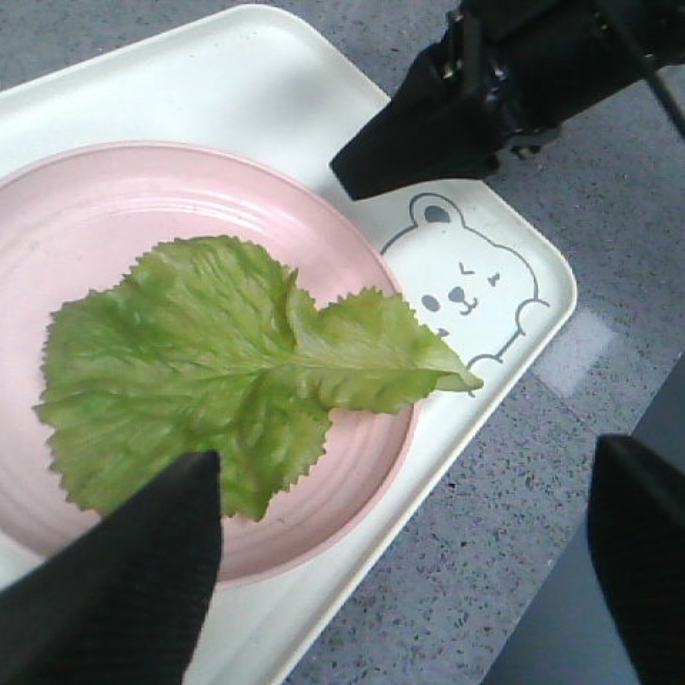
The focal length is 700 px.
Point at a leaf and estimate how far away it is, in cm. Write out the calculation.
Position in the image: (207, 350)
Edge pixels: (58, 472), (354, 294)
Span in the image = sqrt((354 - 58)**2 + (472 - 294)**2) = 345 px
Actual span ~ 13.6 cm
Depth = focal length * actual span / span in the image = 700 * 13.6 / 345 = 27.6 cm
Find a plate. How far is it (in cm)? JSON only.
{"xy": [57, 231], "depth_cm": 31.2}
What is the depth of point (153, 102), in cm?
36.9
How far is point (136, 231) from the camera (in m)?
0.327
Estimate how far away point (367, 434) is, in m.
0.315
